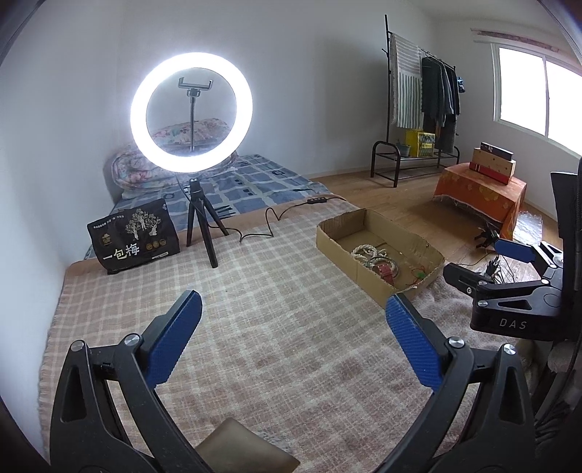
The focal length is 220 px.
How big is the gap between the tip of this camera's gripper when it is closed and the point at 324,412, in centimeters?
22.1

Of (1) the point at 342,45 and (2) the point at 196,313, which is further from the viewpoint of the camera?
(1) the point at 342,45

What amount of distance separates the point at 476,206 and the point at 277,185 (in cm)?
143.0

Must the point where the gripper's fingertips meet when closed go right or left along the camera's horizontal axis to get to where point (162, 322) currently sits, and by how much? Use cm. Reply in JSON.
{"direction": "left", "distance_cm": 5.5}

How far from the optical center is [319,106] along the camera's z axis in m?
1.761

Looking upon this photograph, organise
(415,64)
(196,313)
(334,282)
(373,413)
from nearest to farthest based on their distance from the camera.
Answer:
(196,313) < (373,413) < (334,282) < (415,64)

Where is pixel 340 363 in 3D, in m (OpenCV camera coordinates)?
(0.070, 0.194, 0.278)

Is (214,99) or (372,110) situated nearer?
(214,99)

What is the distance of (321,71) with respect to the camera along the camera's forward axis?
1.607 meters

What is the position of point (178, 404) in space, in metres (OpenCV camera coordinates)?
(-0.158, 0.244, 0.210)

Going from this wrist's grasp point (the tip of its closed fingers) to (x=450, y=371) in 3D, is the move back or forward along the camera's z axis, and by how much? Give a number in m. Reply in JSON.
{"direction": "back", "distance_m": 0.081}

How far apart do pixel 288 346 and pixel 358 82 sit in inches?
90.66

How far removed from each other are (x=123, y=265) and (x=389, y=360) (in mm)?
612

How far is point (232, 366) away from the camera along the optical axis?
0.911 feet

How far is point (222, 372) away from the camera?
267 millimetres

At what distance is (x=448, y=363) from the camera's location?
5.6 cm

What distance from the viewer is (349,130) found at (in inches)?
78.79

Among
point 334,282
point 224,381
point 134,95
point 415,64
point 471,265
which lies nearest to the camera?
point 224,381

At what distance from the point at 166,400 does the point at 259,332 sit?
19.2cm

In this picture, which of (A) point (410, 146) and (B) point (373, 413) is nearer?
(B) point (373, 413)

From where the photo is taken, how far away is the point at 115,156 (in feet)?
2.762

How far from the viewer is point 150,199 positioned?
938 mm

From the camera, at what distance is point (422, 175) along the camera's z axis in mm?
2167

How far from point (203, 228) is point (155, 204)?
14.3 cm

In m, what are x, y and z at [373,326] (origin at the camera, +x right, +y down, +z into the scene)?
(0.137, 0.162, 0.332)

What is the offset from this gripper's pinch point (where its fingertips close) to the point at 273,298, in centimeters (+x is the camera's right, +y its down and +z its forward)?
(-3.3, 9.3, 26.8)

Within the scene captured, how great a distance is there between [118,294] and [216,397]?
338mm
